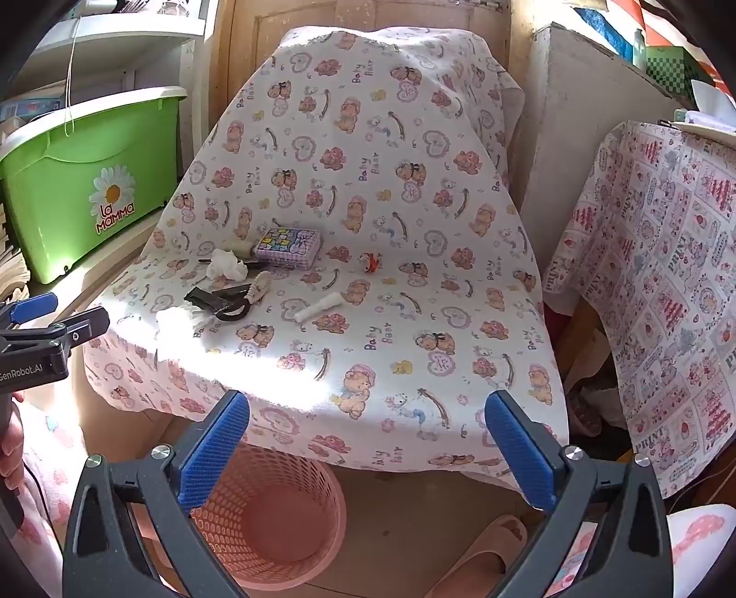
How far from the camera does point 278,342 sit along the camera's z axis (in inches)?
9.56

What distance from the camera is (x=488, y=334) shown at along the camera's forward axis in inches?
10.66

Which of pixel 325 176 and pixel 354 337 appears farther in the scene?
pixel 325 176

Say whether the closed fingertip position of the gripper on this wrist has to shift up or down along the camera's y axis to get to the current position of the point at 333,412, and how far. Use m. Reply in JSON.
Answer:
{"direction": "down", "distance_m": 0.038}

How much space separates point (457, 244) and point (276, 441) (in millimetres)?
318

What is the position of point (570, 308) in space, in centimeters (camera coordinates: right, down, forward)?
(42.0, -0.3, 47.9)

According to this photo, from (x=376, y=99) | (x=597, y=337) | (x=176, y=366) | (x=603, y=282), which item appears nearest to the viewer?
(x=176, y=366)

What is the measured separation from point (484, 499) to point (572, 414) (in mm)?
267

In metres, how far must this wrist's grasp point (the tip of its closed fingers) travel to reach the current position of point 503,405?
0.062

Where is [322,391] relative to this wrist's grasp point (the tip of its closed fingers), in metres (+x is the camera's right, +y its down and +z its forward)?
(-0.036, 0.025, 0.076)

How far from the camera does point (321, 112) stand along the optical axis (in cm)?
29.0

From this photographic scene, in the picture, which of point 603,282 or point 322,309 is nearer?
point 322,309

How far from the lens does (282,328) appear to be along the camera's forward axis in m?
0.257

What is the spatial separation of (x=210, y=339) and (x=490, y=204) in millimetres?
351

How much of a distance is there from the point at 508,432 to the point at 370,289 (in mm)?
245

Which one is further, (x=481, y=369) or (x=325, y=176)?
(x=325, y=176)

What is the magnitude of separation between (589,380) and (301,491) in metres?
0.647

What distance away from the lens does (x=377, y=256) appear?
36.7 centimetres

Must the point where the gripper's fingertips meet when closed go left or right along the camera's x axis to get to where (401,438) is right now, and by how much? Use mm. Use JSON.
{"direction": "right", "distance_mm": 23}

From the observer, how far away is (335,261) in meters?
0.354

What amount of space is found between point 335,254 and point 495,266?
22.1 cm

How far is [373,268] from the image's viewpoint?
1.095ft

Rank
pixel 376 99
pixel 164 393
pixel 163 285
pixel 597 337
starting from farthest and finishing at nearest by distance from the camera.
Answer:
pixel 597 337 → pixel 163 285 → pixel 376 99 → pixel 164 393

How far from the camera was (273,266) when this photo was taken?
0.338 metres

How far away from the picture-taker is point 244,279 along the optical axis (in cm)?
31.5

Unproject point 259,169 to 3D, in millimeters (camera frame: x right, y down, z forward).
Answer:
(-152, -196, 340)

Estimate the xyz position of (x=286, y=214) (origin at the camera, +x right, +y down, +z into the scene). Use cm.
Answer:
(-11.2, -13.1, 36.0)
